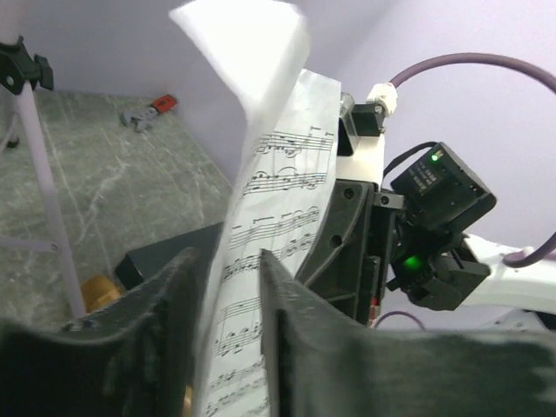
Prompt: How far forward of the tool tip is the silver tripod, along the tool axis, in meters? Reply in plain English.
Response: Along where the gripper points, the separation between its tips and the silver tripod is 0.19 meters.

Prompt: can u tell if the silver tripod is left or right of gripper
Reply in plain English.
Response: In the photo, the silver tripod is found to the left of the gripper.

